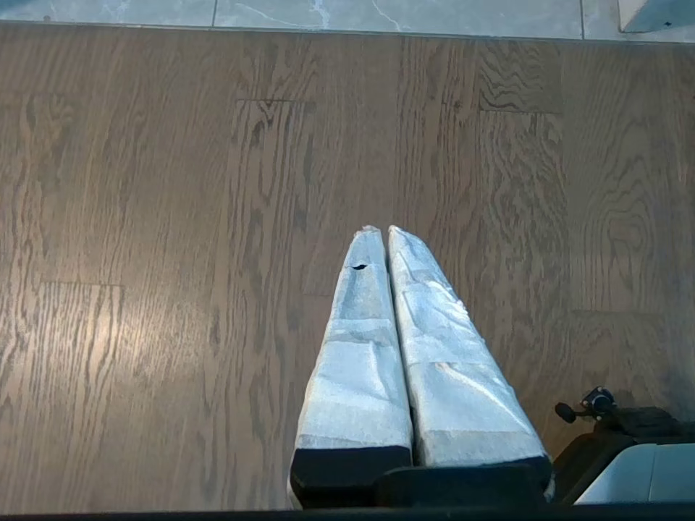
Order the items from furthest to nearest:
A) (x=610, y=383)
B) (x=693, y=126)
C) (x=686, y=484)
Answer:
(x=693, y=126), (x=610, y=383), (x=686, y=484)

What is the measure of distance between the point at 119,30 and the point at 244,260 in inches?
18.53

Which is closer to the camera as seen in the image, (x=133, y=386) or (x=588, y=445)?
(x=588, y=445)

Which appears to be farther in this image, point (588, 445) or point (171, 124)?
point (171, 124)

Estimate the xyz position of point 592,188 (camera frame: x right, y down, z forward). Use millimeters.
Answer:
(379, -111, 732)

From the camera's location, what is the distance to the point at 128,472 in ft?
2.123

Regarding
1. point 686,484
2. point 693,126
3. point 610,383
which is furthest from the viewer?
point 693,126

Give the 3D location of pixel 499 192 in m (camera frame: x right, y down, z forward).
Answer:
(0.235, -0.105, 0.732)

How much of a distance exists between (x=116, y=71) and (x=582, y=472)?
0.869 m

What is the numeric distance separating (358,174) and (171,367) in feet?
1.326

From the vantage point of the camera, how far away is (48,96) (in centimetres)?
77.6

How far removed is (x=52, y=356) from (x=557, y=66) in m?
0.914

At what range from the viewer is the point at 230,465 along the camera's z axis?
2.126ft

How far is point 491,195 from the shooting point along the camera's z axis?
73.1 cm

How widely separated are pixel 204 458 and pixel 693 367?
2.323 ft

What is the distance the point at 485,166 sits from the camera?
74.2 cm

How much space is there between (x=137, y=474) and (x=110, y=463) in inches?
1.69

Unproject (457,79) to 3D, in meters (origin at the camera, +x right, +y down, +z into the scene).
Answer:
(0.180, -0.296, 0.777)

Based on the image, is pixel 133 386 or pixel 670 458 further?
pixel 133 386

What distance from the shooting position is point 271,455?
0.651m

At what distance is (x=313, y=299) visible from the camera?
2.291ft

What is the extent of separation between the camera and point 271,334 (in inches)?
27.06

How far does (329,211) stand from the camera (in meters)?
0.728
